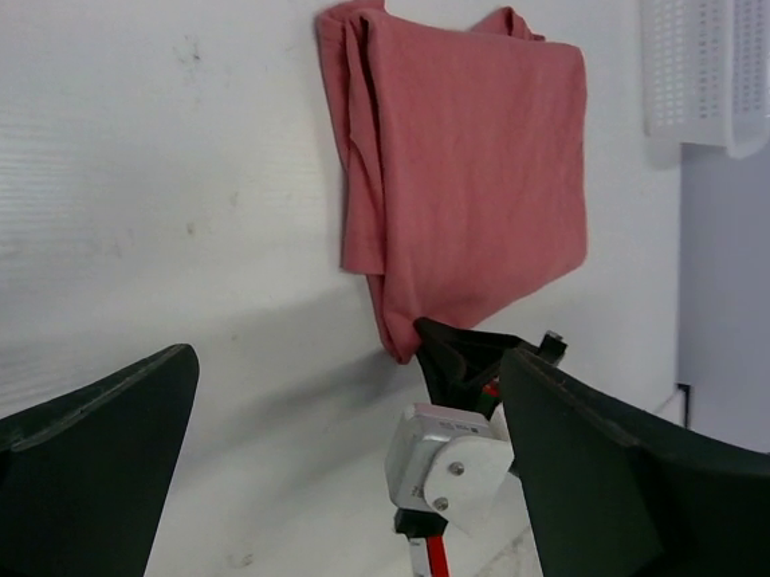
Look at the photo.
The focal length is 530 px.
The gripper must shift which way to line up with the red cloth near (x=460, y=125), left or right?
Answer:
right
